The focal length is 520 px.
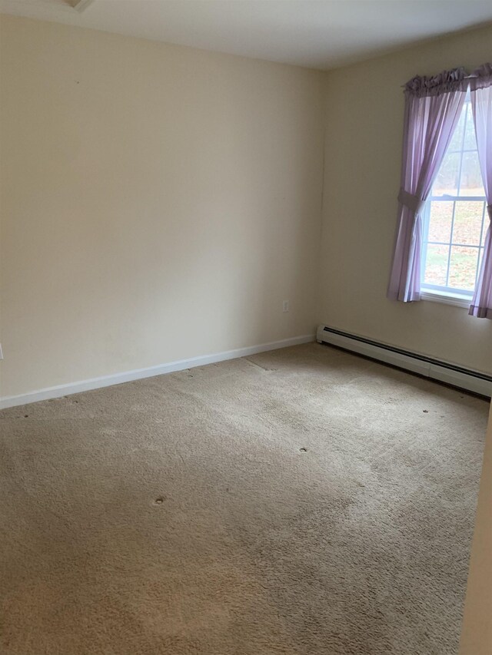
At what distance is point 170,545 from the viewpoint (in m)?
2.22

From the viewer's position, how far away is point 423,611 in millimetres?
1887

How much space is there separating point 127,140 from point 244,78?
1156mm

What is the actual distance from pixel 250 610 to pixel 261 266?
3.19 metres

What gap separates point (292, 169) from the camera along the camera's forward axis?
184 inches

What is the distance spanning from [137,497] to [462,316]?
2.71 metres

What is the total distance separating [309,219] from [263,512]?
3.15 meters

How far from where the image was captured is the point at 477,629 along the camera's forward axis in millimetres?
1177

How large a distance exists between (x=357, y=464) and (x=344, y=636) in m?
1.18

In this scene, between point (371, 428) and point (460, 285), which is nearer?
point (371, 428)

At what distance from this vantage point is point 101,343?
3.89m

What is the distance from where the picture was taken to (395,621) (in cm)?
185

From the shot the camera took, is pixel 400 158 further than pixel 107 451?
Yes

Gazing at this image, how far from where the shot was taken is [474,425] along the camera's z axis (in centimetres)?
336

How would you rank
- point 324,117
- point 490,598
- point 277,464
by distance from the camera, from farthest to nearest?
point 324,117 > point 277,464 > point 490,598

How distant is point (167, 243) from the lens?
4066 millimetres

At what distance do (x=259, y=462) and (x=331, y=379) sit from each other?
1441 millimetres

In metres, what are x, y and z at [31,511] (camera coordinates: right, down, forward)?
(-1.01, 0.86, 2.43)

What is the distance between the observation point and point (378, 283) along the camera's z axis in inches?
178

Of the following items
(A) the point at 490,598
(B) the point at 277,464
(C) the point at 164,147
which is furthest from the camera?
(C) the point at 164,147

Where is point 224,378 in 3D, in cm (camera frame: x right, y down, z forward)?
(-17, 40, 414)

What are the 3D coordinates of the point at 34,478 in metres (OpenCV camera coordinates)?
(-1.10, 0.79, 2.71)

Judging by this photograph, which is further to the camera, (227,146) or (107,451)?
(227,146)
